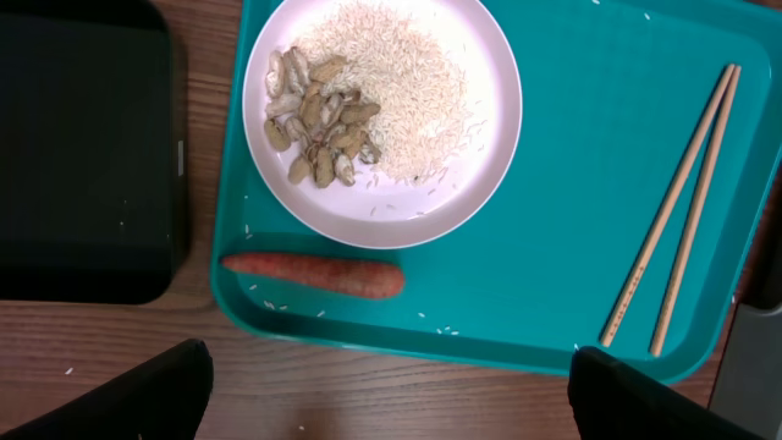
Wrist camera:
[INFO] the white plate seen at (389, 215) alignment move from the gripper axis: 0.002 metres to the left, 0.054 metres down
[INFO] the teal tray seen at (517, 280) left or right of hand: right
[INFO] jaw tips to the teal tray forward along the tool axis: 0.195 metres
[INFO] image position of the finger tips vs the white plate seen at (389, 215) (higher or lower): lower
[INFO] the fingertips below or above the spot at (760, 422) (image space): above
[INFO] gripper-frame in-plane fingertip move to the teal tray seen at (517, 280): 0.100 metres to the right, 0.111 metres down
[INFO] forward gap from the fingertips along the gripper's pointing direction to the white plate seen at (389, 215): 0.195 metres
